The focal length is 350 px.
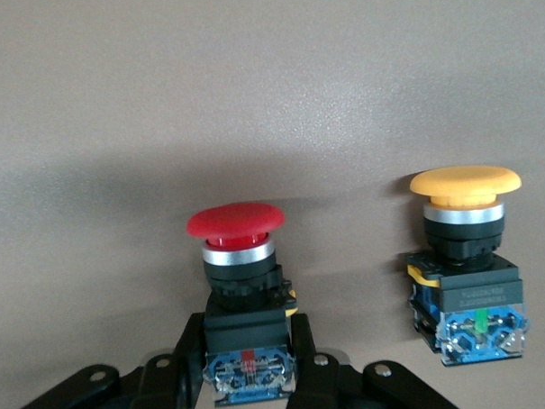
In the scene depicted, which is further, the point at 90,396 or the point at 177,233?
the point at 177,233

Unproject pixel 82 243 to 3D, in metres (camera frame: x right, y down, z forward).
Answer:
(-0.086, 0.018, 0.156)

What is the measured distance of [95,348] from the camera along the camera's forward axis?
0.536 ft

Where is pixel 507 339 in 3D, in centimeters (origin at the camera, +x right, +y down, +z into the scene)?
(9.4, 5.4, 13.8)

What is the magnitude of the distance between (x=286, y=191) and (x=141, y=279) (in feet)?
0.255

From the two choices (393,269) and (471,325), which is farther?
(393,269)

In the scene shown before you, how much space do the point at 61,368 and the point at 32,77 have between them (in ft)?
0.436

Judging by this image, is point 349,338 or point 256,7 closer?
point 256,7

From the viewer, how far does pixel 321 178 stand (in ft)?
0.509

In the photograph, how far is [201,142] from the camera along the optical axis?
0.151m

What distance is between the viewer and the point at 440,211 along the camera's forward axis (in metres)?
0.136

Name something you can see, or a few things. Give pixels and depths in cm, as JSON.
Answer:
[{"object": "yellow-capped button", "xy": [465, 186], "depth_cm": 13.1}]

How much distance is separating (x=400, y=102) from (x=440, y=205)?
0.048 m

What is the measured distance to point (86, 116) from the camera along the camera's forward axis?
148 mm

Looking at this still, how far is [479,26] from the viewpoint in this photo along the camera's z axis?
147 mm

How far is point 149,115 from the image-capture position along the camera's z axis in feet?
0.489

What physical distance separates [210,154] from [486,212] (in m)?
0.113

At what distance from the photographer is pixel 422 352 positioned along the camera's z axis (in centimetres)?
16.9
